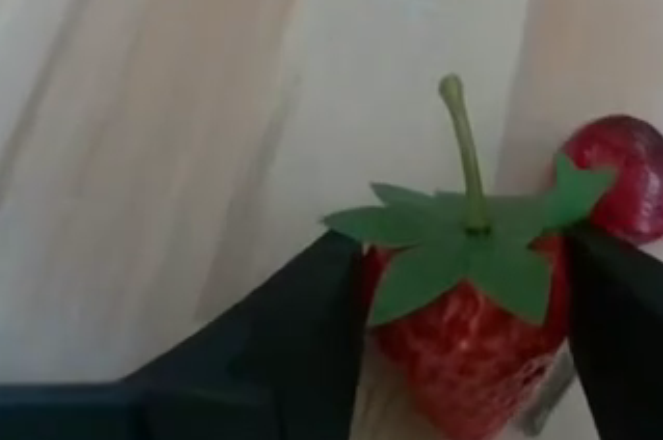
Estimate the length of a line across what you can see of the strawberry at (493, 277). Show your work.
Real span ≈ 3.7 cm
Opposite edges: (384, 185), (564, 336)
Apparent span = √((564 - 384)² + (336 - 185)²) = 235 px
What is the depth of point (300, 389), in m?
0.064
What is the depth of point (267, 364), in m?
0.062
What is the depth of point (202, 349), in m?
0.065
